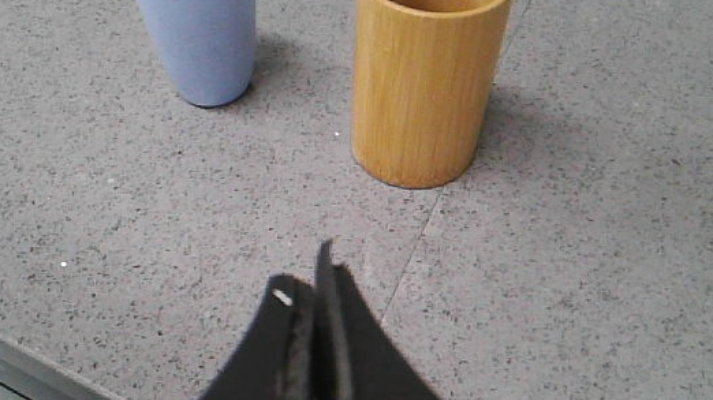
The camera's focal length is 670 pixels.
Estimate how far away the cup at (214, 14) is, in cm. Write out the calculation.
True size ≈ 6.9 cm
Edges: (144, 16), (254, 13)
Apparent size = sqrt((254 - 144)^2 + (16 - 13)^2) = 110 px
Distance from the camera = focal length * true size / apparent size = 670 * 6.9 / 110 = 42.0 cm
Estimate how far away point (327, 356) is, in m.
0.090
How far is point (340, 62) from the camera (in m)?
0.500
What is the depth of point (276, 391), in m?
0.077
